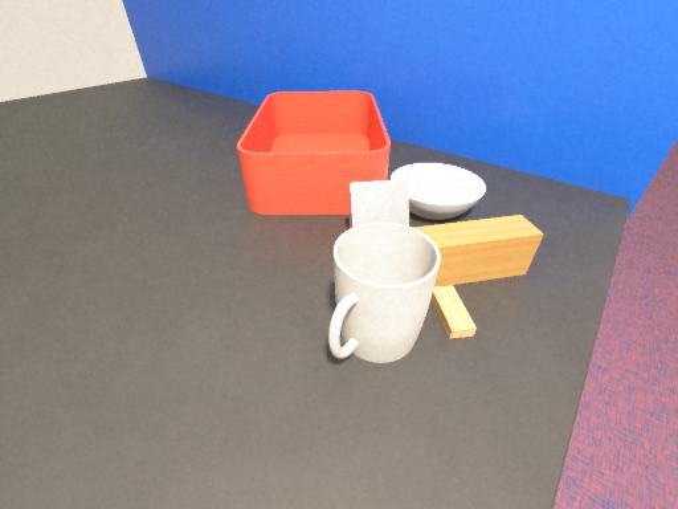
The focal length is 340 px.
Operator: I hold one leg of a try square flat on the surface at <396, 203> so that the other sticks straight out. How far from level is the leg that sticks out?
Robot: 29°
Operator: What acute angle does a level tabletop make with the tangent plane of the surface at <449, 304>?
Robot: 1°
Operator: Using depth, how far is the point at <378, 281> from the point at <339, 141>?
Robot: 55 centimetres
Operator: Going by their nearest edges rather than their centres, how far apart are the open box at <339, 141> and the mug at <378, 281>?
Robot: 21 centimetres
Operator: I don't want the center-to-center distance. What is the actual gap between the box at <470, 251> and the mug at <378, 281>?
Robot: 3 centimetres
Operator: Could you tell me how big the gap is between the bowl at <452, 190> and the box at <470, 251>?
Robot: 7 centimetres
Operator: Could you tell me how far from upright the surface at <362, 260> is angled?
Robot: 2°
